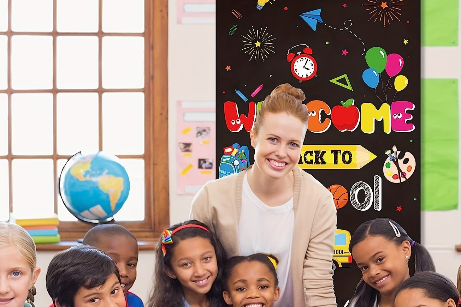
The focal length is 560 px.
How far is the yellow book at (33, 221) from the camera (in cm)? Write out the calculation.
Edges: (14, 222), (59, 221)
True span ≈ 26.8 cm
Span in pixels = √((59 - 14)² + (222 - 221)²) = 45 px
Distance = focal length · true span / span in pixels = 560 · 26.8 / 45 = 333.5 cm
